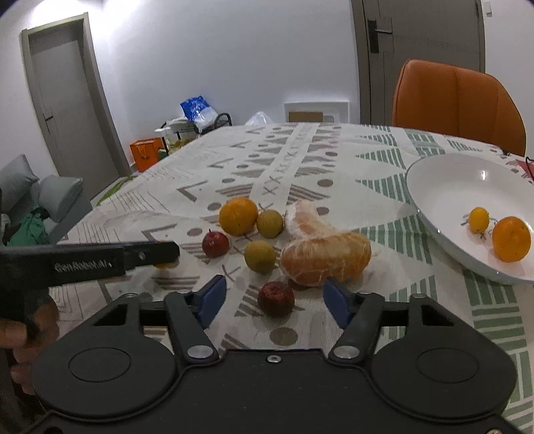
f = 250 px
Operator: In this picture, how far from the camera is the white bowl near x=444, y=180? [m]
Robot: 0.240 meters, roughly.
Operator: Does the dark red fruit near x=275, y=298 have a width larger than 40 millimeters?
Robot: Nope.
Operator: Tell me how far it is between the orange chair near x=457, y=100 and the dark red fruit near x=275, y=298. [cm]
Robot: I'd say 78.6 centimeters.
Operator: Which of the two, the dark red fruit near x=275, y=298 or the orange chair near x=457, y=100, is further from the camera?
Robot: The farther one is the orange chair.
